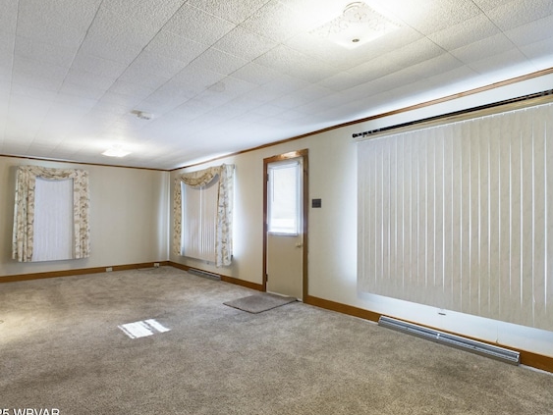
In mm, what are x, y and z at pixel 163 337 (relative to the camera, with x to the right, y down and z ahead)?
(-1145, 1324, 3411)

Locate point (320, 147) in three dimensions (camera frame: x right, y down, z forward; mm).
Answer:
(617, -834, 4549)

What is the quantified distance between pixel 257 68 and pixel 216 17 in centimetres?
71

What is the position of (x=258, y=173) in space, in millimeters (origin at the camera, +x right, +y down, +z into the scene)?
(-302, -601, 5718)

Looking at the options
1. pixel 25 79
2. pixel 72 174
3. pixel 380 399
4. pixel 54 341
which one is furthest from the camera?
pixel 72 174

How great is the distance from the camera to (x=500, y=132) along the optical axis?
277 cm

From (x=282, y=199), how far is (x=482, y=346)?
3218mm

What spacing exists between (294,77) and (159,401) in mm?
2609

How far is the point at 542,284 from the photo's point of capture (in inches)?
101

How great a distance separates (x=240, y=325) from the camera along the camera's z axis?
3.79 meters

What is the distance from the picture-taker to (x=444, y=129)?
3139mm

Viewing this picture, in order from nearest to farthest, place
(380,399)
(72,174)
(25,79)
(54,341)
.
(380,399)
(25,79)
(54,341)
(72,174)

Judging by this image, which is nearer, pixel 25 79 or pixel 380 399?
pixel 380 399

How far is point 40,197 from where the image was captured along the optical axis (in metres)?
6.72

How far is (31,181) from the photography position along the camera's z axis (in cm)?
654

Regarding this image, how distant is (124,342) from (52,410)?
1127 mm

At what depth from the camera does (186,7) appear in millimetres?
1807

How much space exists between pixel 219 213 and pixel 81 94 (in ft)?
11.3

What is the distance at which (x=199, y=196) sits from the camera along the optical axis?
23.7 ft

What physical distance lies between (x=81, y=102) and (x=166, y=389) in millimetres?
2833

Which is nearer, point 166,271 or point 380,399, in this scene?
point 380,399

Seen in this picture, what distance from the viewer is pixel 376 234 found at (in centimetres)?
372

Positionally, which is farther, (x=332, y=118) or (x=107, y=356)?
(x=332, y=118)
